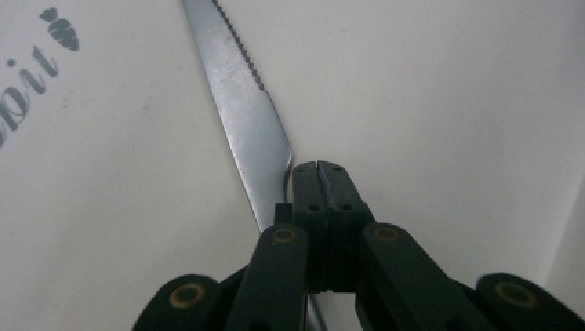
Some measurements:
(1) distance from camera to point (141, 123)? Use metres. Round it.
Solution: 0.11 metres
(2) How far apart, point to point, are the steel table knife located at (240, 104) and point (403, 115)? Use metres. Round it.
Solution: 0.07 metres
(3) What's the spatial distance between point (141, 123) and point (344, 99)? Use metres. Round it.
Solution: 0.08 metres
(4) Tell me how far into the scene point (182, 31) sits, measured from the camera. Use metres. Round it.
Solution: 0.12 metres
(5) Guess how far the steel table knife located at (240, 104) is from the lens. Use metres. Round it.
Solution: 0.12 metres
